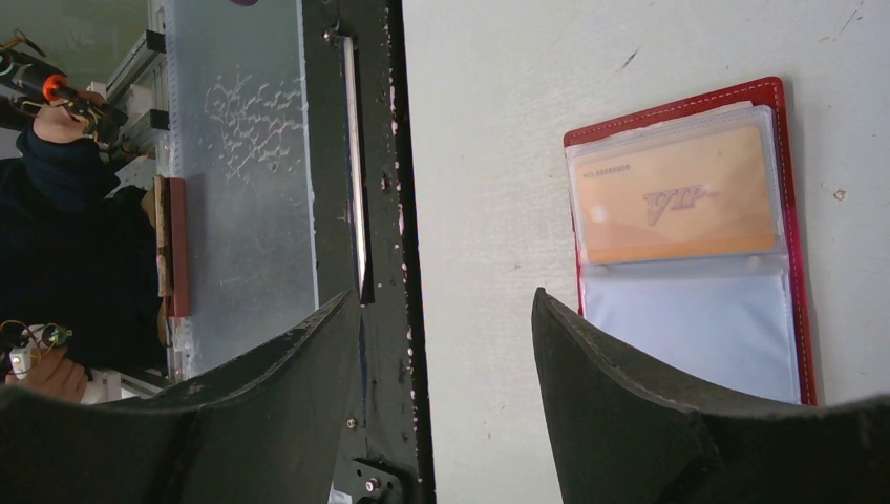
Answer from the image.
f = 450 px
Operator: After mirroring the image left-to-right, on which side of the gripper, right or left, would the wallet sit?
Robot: Left.
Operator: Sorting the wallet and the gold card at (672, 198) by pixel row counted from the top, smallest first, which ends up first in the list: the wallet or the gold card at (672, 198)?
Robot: The gold card.
